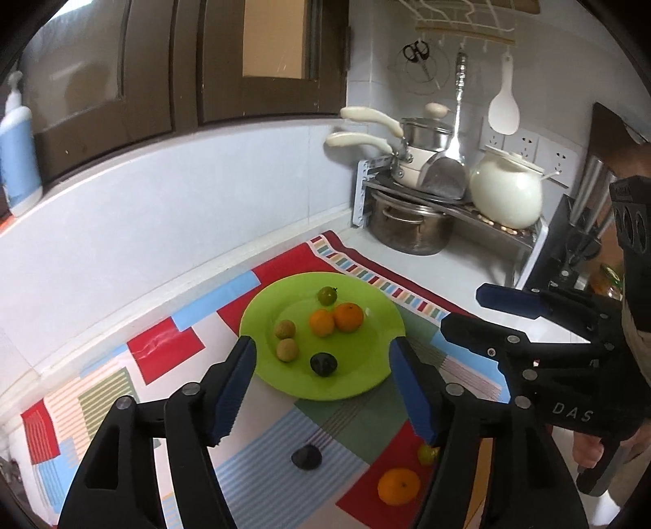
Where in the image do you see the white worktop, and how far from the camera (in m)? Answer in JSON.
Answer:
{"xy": [455, 260], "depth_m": 0.502}

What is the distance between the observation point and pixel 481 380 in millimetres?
269

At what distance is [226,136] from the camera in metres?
0.290

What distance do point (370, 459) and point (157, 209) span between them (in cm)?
38.4

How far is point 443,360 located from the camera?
30.0 cm

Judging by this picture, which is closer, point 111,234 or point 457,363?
point 111,234

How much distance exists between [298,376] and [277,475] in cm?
11.9

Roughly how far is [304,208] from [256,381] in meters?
0.331

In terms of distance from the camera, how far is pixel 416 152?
1.375 feet

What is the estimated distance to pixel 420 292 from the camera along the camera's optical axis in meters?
0.412

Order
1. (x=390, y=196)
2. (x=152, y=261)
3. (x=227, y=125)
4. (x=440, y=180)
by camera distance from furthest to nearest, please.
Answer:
1. (x=390, y=196)
2. (x=440, y=180)
3. (x=227, y=125)
4. (x=152, y=261)

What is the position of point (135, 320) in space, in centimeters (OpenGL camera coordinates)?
(-27.0, -6.4, -28.3)

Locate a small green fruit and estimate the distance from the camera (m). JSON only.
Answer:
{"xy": [326, 296], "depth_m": 0.365}

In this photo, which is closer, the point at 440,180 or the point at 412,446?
the point at 412,446

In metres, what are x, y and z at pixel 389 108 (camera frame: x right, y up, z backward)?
(0.163, 0.406, -0.491)

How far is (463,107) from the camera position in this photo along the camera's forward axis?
434 millimetres

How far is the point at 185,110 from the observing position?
27.1cm

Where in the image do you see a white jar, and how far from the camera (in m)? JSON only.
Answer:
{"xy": [507, 191], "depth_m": 0.314}

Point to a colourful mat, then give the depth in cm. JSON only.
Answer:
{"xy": [171, 349], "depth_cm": 29.3}

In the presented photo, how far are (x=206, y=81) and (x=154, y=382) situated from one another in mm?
441

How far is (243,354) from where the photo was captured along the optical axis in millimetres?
101

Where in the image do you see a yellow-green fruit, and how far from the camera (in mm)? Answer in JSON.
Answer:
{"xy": [427, 453], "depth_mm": 184}

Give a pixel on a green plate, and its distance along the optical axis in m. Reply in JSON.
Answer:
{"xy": [378, 325], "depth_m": 0.339}
